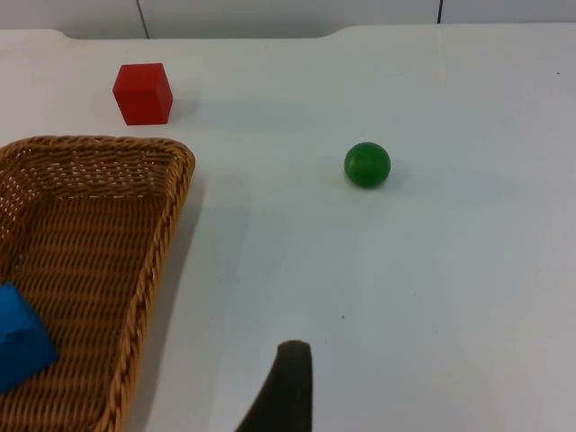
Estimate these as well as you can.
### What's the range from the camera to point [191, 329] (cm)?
45.0 centimeters

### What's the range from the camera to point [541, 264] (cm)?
46.7 centimeters

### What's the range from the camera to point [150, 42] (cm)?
74.5 centimeters

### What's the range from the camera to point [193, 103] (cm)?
65.0 centimeters

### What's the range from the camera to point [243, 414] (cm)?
40.2 centimeters

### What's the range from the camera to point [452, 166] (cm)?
55.1 centimeters

